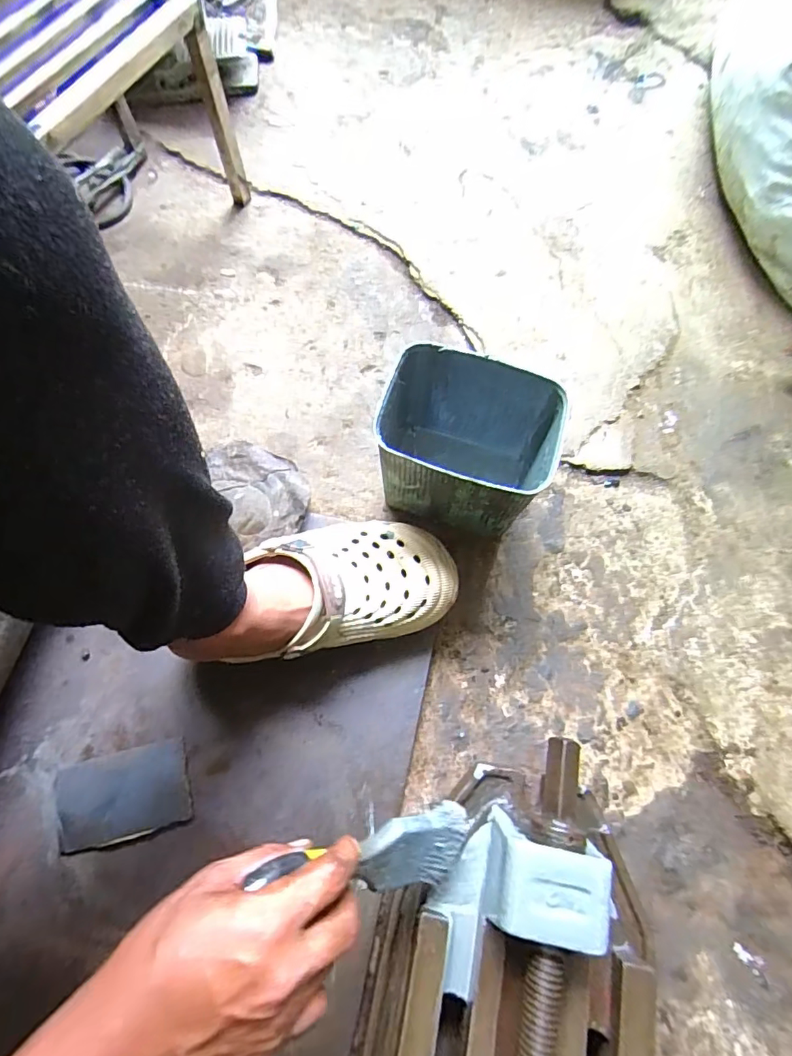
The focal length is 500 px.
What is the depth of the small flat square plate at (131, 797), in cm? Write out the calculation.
Edge pixels: (56, 813), (187, 780)
Real size across the view ≈ 12.5 cm
Size in the image = sqrt((187 - 56)^2 + (813 - 780)^2) = 135 px
Distance from the camera = focal length * real size / size in the image = 500 * 12.5 / 135 = 46.3 cm
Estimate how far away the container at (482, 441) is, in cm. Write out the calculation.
Edge pixels: (376, 414), (555, 473)
Real size across the view ≈ 19.1 cm
Size in the image = sqrt((555 - 376)^2 + (473 - 414)^2) = 188 px
Distance from the camera = focal length * real size / size in the image = 500 * 19.1 / 188 = 50.8 cm
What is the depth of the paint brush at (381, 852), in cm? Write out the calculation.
Edge pixels: (248, 891), (471, 819)
Real size across the view ≈ 15.6 cm
Size in the image = sqrt((471 - 248)^2 + (891 - 819)^2) = 234 px
Distance from the camera = focal length * real size / size in the image = 500 * 15.6 / 234 = 33.3 cm
